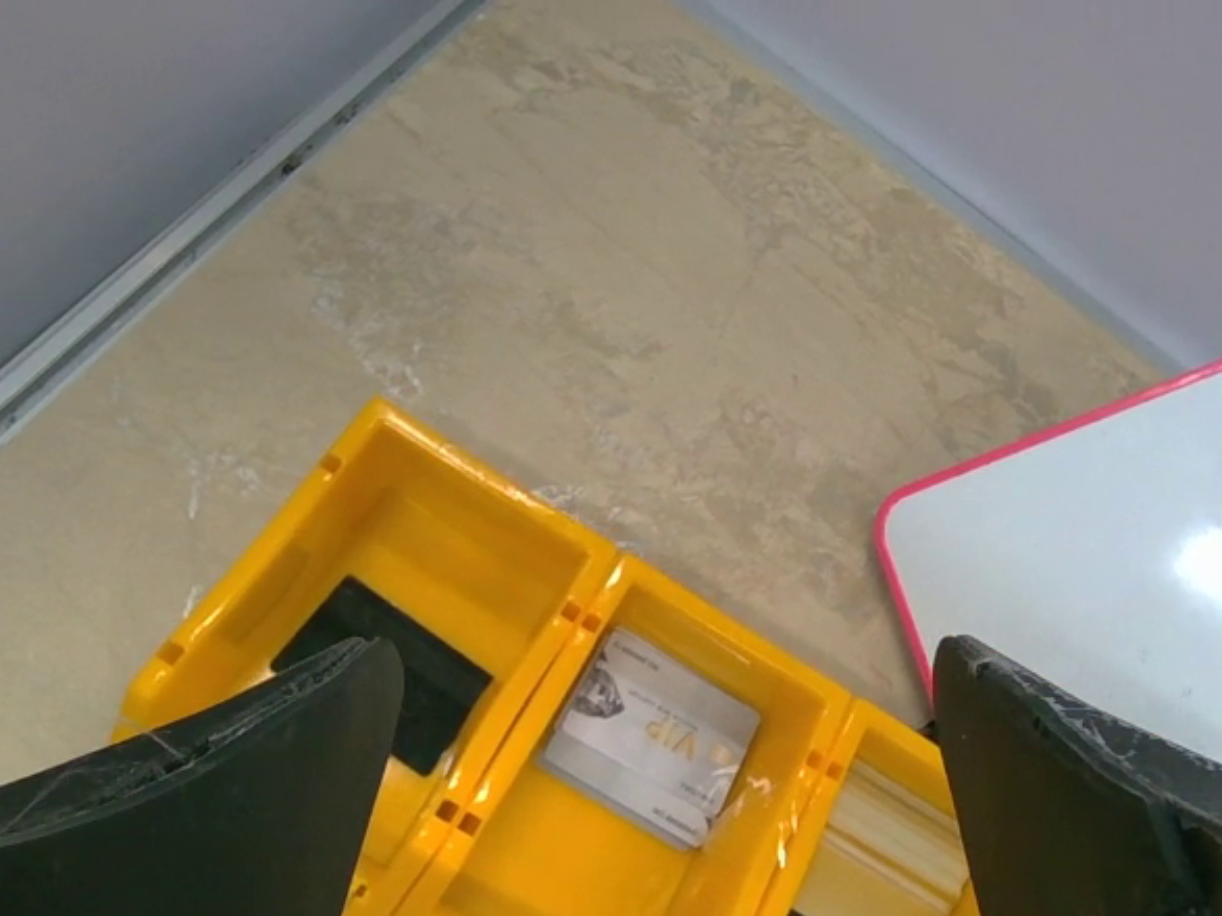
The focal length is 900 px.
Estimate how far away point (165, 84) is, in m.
0.418
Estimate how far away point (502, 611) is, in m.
0.430
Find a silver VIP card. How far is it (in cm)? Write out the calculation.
Pixel: (648, 740)
Endpoints: (614, 806), (694, 672)
Apparent size = sqrt((694 - 614)**2 + (806 - 672)**2) = 156 px
Physical size ~ 7.2 cm
Depth = focal length * physical size / apparent size = 900 * 7.2 / 156 = 41.5 cm
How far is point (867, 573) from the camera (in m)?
0.505
